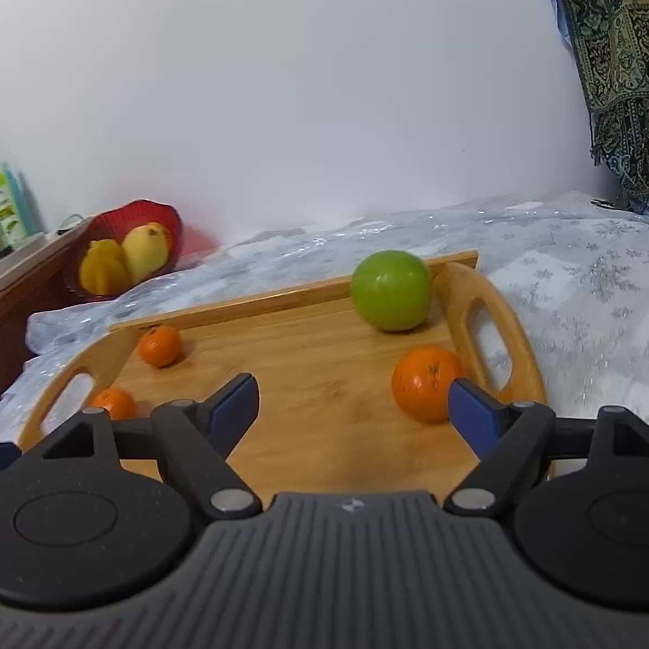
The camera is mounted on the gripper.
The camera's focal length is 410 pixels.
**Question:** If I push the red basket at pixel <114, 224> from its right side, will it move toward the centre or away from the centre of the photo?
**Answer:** away from the centre

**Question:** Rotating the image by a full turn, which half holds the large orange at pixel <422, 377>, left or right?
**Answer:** right

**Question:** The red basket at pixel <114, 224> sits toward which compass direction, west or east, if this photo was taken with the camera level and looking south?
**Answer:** east

